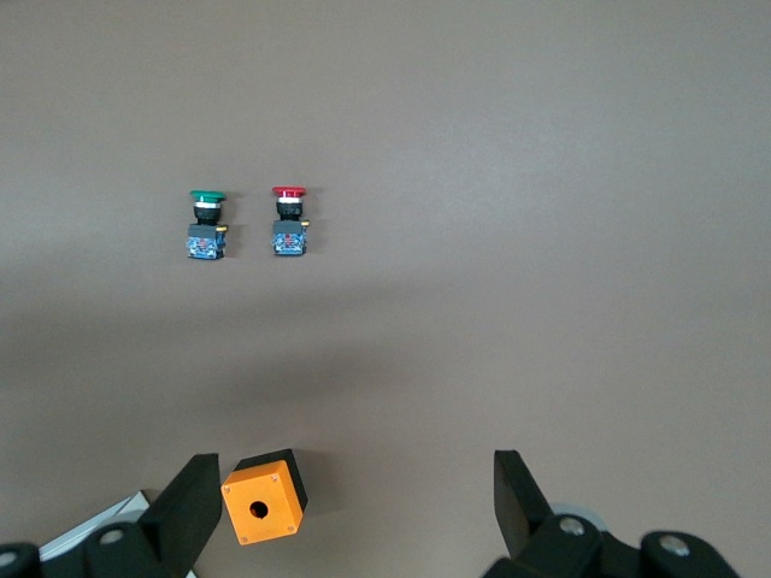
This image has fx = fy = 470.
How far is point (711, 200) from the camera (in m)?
0.53
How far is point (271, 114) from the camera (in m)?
0.54
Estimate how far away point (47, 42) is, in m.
0.54
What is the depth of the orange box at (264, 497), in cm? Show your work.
Actual size ≈ 9.4 cm
Edges: (255, 459), (274, 539)
Size in pixels = √((274 - 255)² + (539 - 459)²) = 82 px
Distance from the camera = focal length × actual size / size in pixels = 470 × 9.4 / 82 = 53.9 cm
